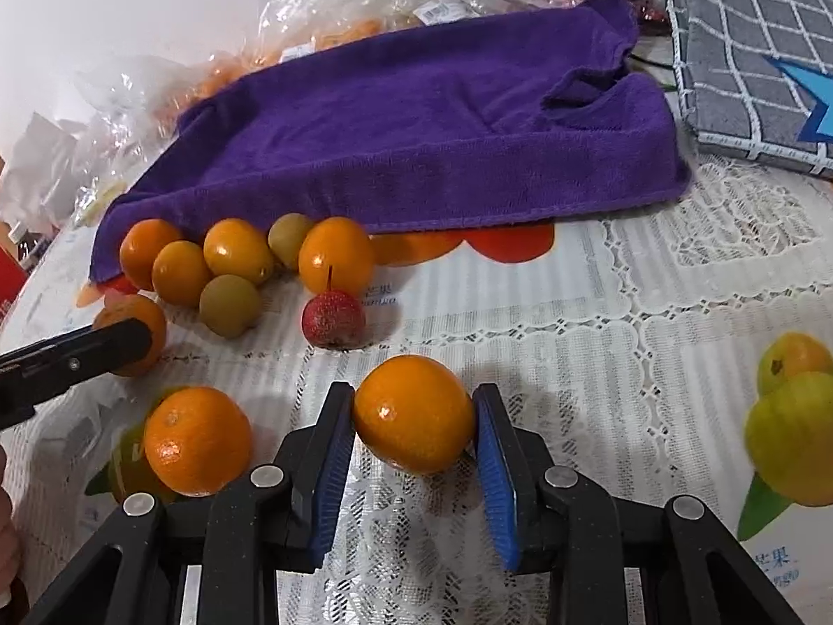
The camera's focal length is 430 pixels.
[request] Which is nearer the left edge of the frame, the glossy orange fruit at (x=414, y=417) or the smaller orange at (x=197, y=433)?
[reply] the smaller orange
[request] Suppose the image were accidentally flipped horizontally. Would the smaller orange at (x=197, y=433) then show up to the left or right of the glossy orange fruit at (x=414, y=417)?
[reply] right
